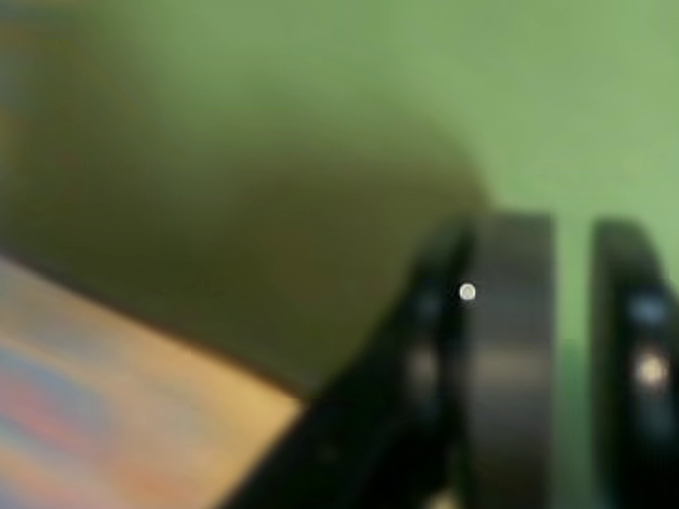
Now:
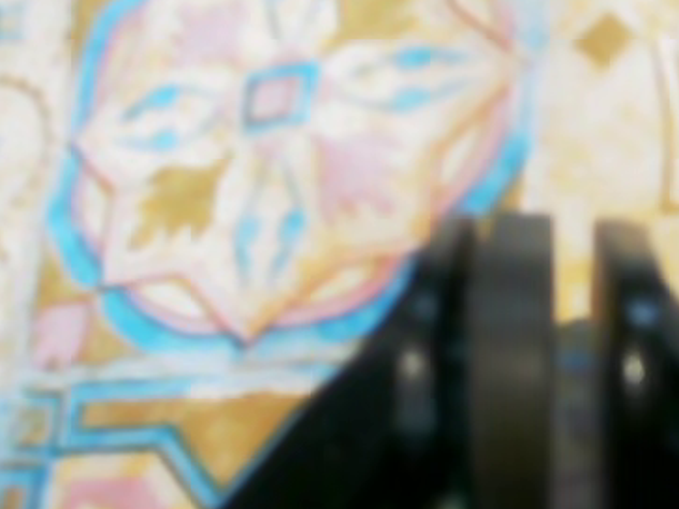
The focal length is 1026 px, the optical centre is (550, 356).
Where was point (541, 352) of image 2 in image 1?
on the gripper
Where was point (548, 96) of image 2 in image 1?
out of view
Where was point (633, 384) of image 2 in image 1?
on the gripper
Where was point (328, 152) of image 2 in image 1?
out of view
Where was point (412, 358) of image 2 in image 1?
on the gripper
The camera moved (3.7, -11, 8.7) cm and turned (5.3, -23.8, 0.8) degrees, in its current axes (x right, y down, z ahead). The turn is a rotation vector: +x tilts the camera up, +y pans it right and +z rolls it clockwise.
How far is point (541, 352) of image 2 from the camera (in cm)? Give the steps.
Same point in image 1: it moves with the camera, so can't triangulate
Depth by eye ≈ 9.2 cm
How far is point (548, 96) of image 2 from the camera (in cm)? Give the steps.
Same point in image 1: out of view, so can't triangulate
Depth by eye ≈ 14.8 cm
